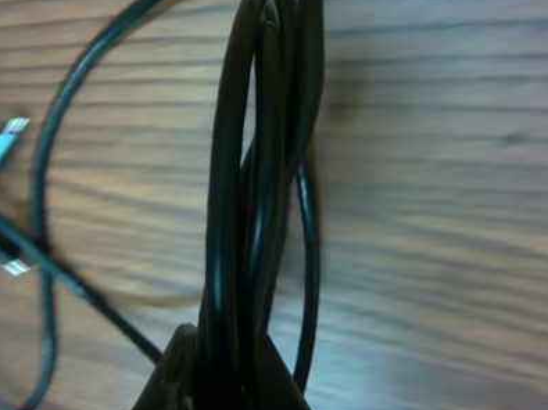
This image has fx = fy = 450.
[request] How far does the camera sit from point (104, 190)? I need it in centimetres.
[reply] It's about 16.7 cm away.
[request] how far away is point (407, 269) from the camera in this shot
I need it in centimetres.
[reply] About 15.9 cm from the camera.
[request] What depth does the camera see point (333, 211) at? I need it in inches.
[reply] Close to 6.2 in.
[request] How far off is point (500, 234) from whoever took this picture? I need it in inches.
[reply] Point (500, 234) sits about 6.0 in away.
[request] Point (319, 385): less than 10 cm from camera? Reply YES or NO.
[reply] NO
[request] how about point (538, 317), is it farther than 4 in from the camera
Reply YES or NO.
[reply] YES
